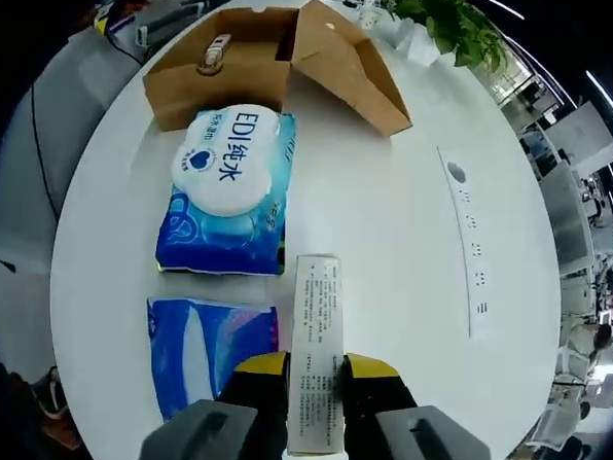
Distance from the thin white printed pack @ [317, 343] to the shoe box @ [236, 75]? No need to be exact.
distance from the shoe box @ [236, 75] to the thin white printed pack @ [317, 343] is roughly 0.22m

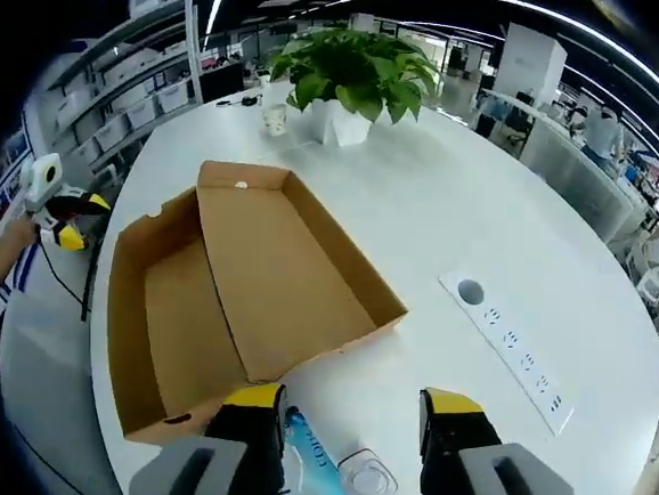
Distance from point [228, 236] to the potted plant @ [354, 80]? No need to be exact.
distance from the potted plant @ [354, 80] to point [228, 236] is roughly 0.37m

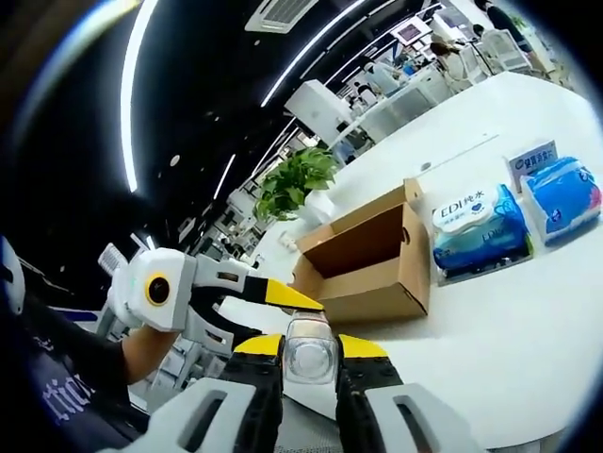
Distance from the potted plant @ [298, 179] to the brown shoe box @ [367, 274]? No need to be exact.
distance from the brown shoe box @ [367, 274] to the potted plant @ [298, 179] is roughly 0.48m

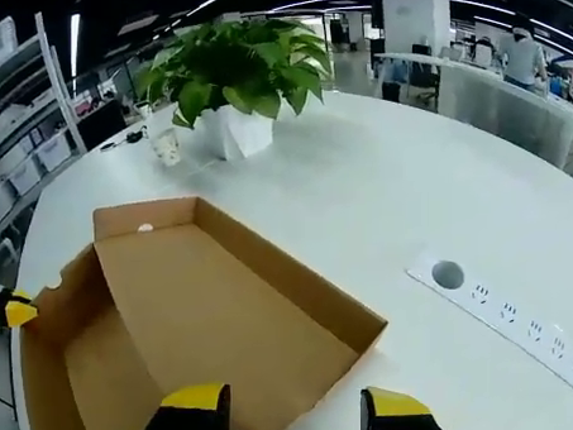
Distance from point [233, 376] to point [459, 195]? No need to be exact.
distance from point [459, 195] to point [233, 376] is roughly 0.41m

